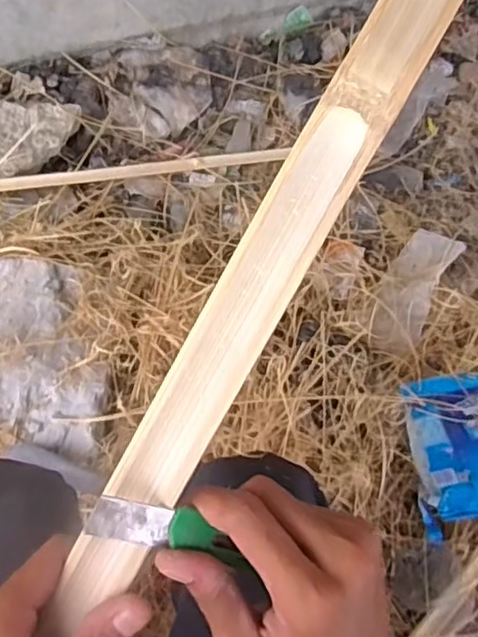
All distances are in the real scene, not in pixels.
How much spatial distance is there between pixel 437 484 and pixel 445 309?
29.5 cm

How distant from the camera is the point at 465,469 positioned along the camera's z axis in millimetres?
870

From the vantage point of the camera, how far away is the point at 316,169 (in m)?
0.276

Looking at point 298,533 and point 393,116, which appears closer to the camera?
point 393,116

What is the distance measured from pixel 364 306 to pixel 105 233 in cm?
44.6

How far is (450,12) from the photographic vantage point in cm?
26.2

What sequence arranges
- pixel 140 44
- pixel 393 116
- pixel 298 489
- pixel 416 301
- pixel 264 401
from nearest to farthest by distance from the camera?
pixel 393 116, pixel 298 489, pixel 264 401, pixel 416 301, pixel 140 44

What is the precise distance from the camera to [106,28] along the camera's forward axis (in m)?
1.158

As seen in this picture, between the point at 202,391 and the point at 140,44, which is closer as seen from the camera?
the point at 202,391

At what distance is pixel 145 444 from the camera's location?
0.298m

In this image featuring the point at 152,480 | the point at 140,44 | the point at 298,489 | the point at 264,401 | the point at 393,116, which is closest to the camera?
the point at 393,116

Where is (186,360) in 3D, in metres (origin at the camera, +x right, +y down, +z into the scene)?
(-0.025, 0.019, 0.291)

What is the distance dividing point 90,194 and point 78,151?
0.352 feet

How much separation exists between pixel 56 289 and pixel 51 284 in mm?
12

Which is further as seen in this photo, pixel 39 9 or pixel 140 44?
pixel 140 44

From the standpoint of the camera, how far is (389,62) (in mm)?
269

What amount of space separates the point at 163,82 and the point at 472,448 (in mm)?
842

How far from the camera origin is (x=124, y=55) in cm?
117.2

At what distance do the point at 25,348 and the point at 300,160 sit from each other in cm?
66.1

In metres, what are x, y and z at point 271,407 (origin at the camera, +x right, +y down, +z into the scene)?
(0.040, 0.113, 0.833)

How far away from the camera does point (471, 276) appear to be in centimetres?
108.9

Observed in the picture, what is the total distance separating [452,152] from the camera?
1265 mm

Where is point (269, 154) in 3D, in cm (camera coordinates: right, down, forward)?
(5.6, -31.6, 116.0)
